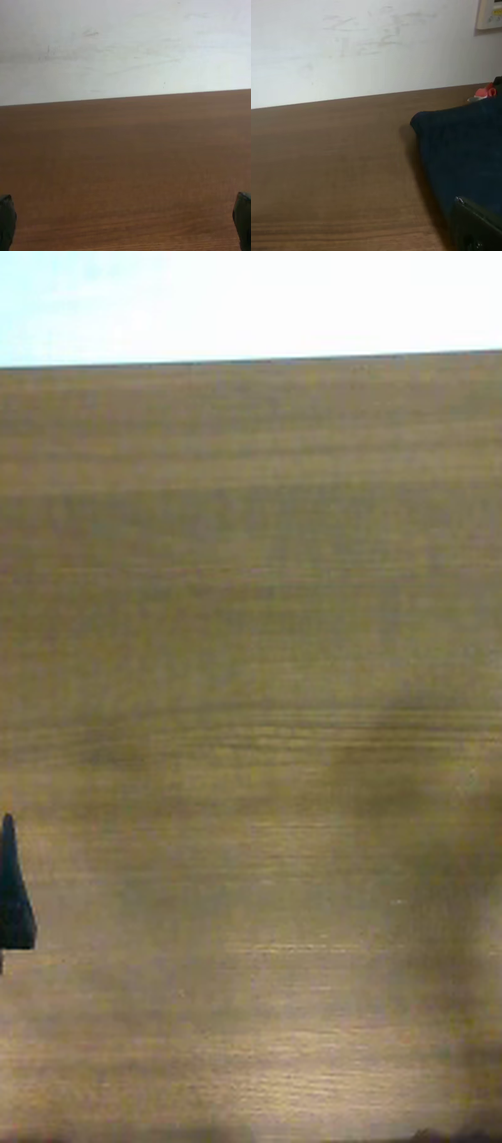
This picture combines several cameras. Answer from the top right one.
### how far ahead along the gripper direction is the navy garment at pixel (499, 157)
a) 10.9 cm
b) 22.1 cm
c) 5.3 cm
b

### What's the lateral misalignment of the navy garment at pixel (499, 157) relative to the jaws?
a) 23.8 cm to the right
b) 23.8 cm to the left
a

